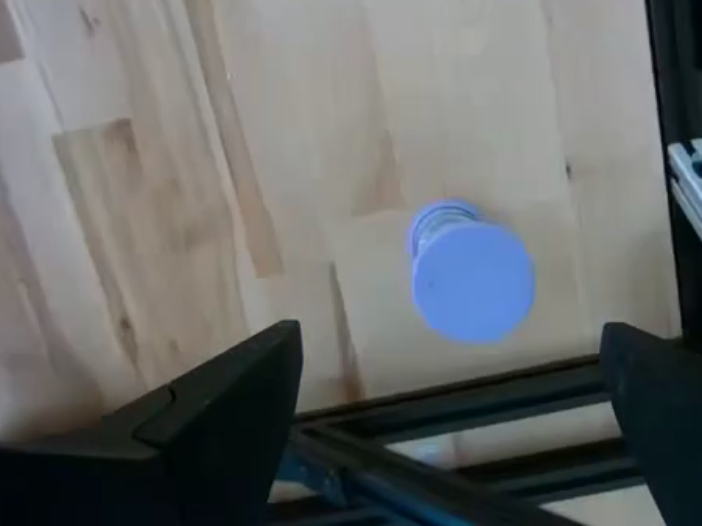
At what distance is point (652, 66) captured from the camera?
0.799 ft

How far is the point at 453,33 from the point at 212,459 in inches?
9.45

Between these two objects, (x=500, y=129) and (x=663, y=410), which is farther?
(x=500, y=129)

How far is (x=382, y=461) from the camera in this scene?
22.6 cm

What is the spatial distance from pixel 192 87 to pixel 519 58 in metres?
0.17

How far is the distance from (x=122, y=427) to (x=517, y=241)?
0.14 meters

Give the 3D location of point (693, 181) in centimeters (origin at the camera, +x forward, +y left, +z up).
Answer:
(23.6, -17.3, 4.1)

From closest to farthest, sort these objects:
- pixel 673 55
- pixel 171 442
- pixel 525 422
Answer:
pixel 171 442 < pixel 673 55 < pixel 525 422

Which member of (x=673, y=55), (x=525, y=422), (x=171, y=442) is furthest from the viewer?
(x=525, y=422)

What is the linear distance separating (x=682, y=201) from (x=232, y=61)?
0.24 meters

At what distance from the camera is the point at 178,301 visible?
0.958 feet

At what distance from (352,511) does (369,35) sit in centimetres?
25.7

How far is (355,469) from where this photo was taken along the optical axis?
0.23 meters

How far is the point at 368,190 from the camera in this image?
0.27 meters

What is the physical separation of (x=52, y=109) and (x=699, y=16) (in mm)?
336

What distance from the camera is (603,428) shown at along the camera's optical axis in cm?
27.7

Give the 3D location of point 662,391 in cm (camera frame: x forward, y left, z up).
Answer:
(7.9, -5.2, -2.2)

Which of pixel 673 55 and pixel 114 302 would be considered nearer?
pixel 673 55

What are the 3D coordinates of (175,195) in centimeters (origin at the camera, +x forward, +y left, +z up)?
(28.1, 9.3, 3.6)

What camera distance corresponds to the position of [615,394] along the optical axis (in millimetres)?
94

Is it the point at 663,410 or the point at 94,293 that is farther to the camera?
the point at 94,293

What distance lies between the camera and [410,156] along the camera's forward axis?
0.867 feet

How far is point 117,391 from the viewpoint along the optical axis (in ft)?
1.00
